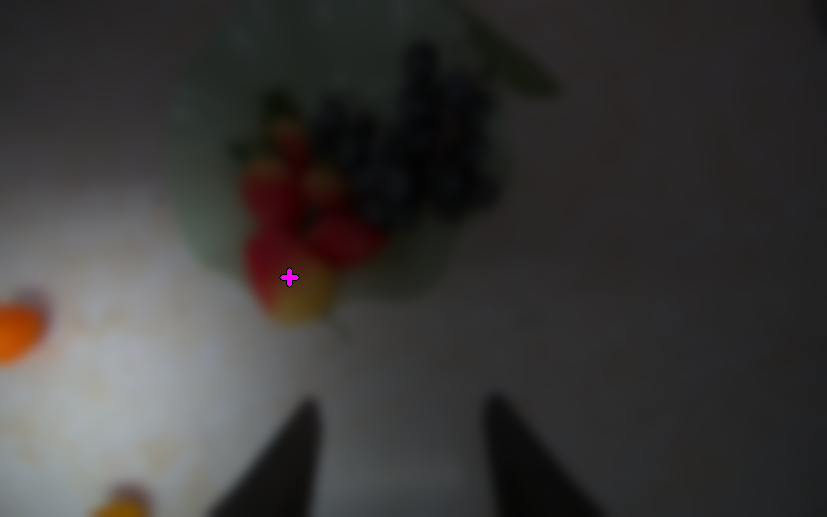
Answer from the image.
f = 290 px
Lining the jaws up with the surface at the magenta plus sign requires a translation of 0.059 meters to the left and 0.003 meters up.
